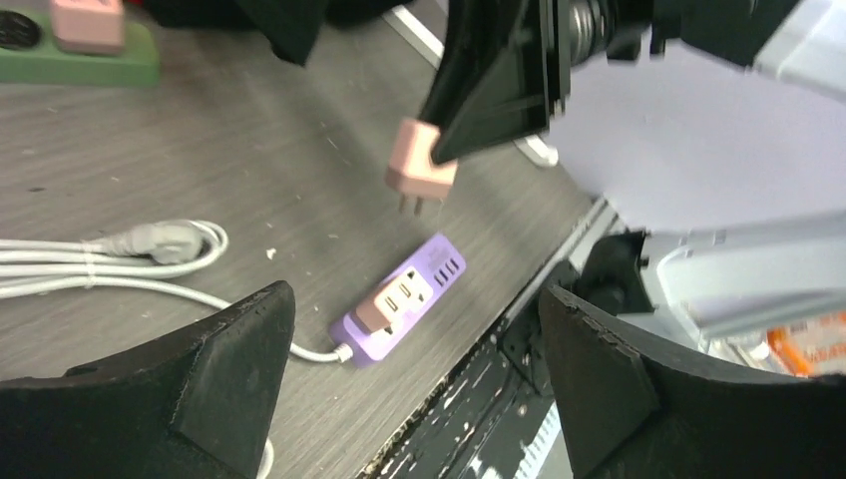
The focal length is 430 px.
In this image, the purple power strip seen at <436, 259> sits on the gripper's right.
